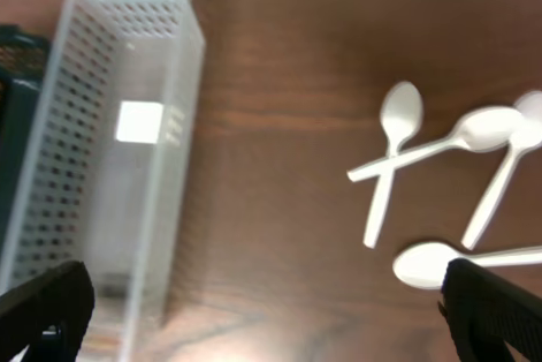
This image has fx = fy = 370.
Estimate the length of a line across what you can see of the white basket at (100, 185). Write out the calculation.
True span ≈ 14.1 cm
Edges: (29, 145), (183, 181)
Span in pixels = √((183 − 29)² + (181 − 145)²) = 158 px
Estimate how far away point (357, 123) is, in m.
0.381
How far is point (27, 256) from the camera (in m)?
0.326
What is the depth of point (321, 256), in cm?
35.9
